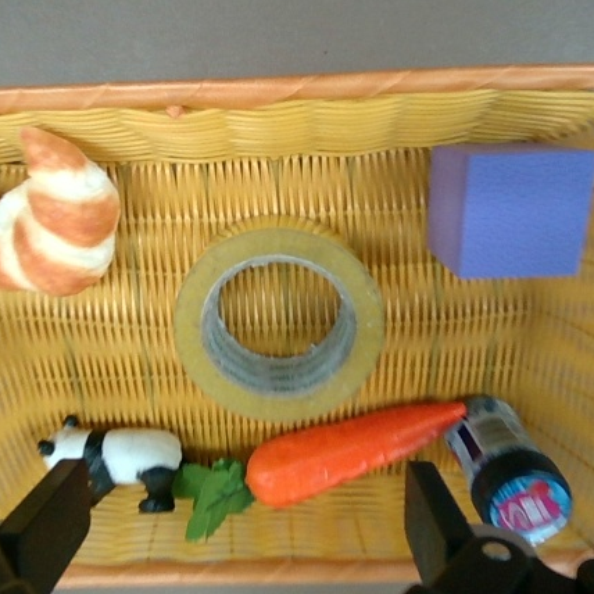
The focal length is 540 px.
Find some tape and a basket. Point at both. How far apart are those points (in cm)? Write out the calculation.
Tape: pixel (258, 386), depth ≈ 30.5 cm
Basket: pixel (329, 150), depth ≈ 30.4 cm
Difference across the image ≈ 13.9 cm
Depth difference = 30.5 − 30.4 = 0.1 cm
Total distance = √(difference across the image² + depth difference²) = √(13.9² + 0.1²) = 13.9 cm
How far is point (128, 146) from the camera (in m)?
0.294
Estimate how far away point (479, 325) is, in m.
0.334
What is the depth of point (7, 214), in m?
0.281
